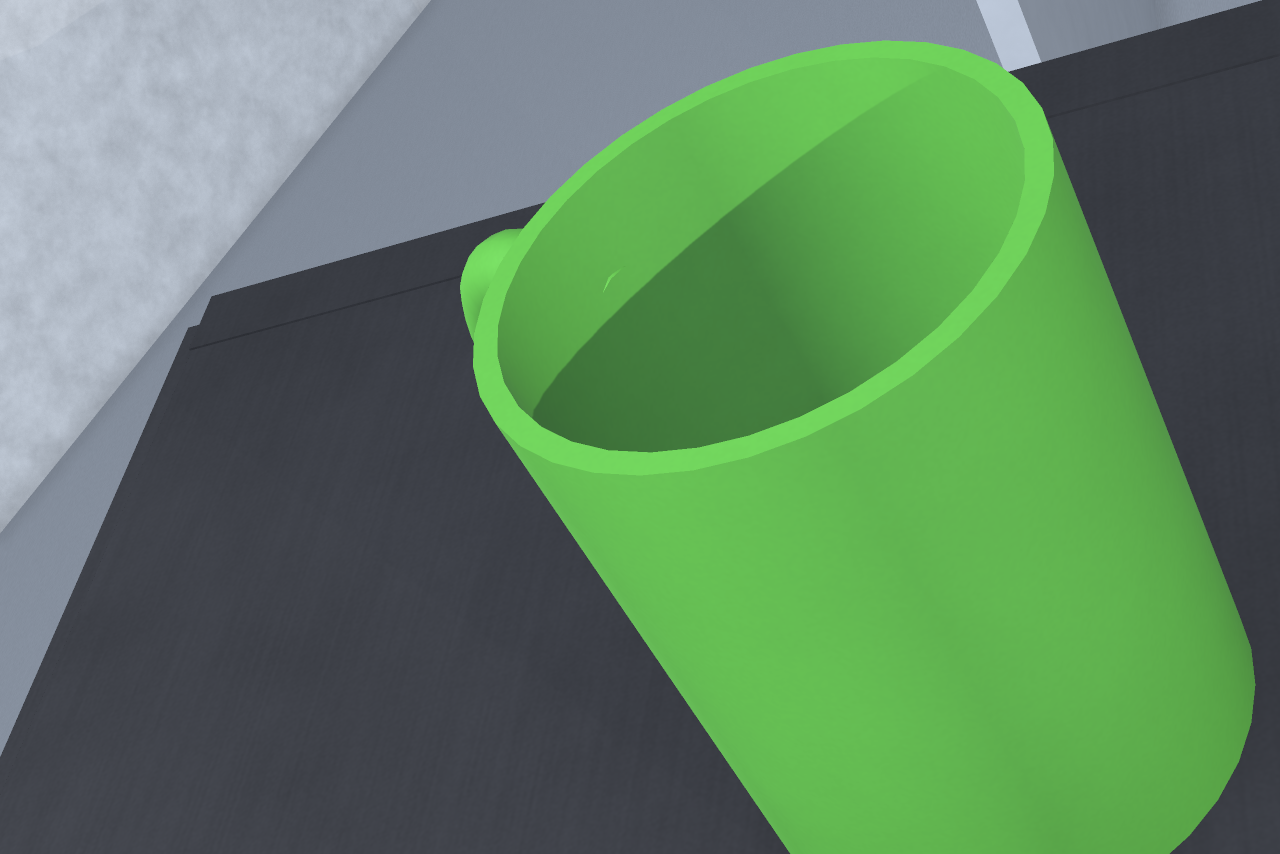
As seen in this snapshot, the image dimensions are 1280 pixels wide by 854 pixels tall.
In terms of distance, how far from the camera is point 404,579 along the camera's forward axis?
1.115 ft

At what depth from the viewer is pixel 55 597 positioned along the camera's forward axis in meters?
3.105

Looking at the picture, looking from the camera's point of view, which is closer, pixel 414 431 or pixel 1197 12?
pixel 414 431

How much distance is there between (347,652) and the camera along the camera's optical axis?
1.092 ft

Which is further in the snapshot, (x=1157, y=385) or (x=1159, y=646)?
(x=1157, y=385)

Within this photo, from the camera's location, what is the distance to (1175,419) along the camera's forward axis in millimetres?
289

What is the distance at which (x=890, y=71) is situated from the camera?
0.230 metres

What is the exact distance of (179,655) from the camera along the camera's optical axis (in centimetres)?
35.2

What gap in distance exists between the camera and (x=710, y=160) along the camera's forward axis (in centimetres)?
24.4

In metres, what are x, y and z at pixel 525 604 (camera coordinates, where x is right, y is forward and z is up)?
(-0.018, 0.322, -0.028)

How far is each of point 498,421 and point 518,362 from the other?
1.6cm

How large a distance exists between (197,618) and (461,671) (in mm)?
64

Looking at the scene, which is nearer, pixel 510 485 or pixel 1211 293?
pixel 1211 293

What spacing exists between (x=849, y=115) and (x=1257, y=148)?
0.112 metres

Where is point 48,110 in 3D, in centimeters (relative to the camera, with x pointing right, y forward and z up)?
(-96.9, 332.3, 51.9)

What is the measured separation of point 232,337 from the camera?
1.375 feet

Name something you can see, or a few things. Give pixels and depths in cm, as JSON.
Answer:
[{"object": "mug", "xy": [904, 526], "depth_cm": 19.9}]

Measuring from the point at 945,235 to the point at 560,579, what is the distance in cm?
10.2
